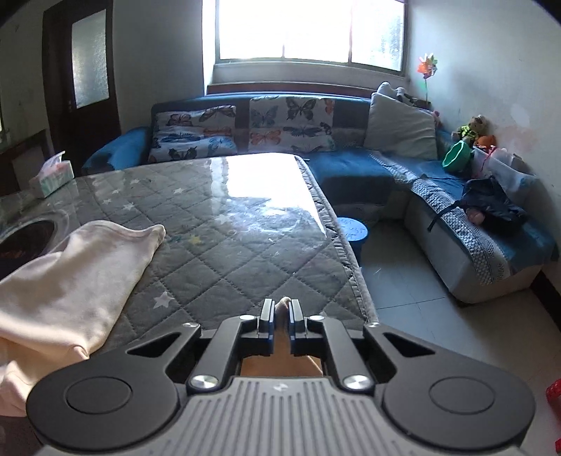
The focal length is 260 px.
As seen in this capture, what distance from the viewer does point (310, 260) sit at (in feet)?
0.997

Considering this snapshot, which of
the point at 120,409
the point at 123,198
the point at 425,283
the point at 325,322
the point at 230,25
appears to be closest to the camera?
the point at 120,409

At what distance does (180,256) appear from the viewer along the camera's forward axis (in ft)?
1.012

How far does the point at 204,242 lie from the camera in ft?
1.086

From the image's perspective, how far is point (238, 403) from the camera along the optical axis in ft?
0.160

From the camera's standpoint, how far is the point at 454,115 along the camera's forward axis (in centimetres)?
167.2

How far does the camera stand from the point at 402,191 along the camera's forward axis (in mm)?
1419

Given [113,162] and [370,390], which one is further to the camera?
[113,162]

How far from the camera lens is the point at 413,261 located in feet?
4.256

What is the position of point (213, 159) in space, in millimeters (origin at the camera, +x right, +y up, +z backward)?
(-161, 200, -592)

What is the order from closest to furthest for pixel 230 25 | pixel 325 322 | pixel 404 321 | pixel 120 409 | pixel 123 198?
pixel 120 409
pixel 325 322
pixel 123 198
pixel 404 321
pixel 230 25

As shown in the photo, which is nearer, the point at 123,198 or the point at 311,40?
the point at 123,198

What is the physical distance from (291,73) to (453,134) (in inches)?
62.63

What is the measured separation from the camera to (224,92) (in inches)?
75.25

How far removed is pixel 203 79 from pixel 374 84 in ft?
5.693

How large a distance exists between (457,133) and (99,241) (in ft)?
7.354

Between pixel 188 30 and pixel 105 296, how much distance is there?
2.116m

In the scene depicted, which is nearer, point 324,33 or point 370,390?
point 370,390

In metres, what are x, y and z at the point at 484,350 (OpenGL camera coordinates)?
(0.903, -0.478, -0.819)

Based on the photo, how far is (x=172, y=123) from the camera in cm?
161.9

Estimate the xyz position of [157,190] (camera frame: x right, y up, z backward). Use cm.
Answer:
(-23.9, 10.2, -46.1)

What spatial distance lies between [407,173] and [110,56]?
244.4 centimetres

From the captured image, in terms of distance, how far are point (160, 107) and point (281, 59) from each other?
4.434 feet
